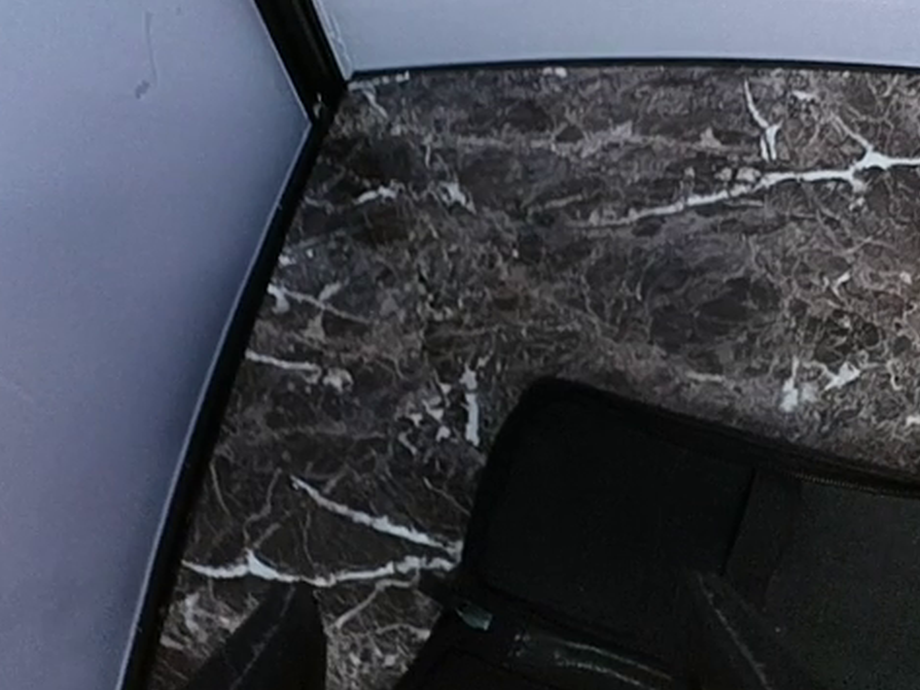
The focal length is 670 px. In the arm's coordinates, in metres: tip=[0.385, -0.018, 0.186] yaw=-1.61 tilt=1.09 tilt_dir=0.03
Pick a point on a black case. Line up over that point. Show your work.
Black case: at (882, 576)
Spot straight below the gripper: (562, 666)
Gap right in the picture ≈ 0.136 m
Gap up in the picture ≈ 0.016 m
Picture right, in the arm's axes = (cos(yaw), sin(yaw)) = (cos(-1.61), sin(-1.61)) = (-0.039, -0.999)
Picture up, in the arm's axes = (-sin(yaw), cos(yaw)) = (0.999, -0.039)
Move = gap right × picture right + gap up × picture up = 0.136 × (-0.039, -0.999) + 0.016 × (0.999, -0.039) = (0.011, -0.136) m
New position = tip + move = (0.385, -0.018) + (0.011, -0.136) = (0.396, -0.154) m
Distance to move = √(0.011² + (-0.136)²) = 0.136 m
Lined up before the move (within 0.02 m)? 0.136 ≥ 0.02, so no
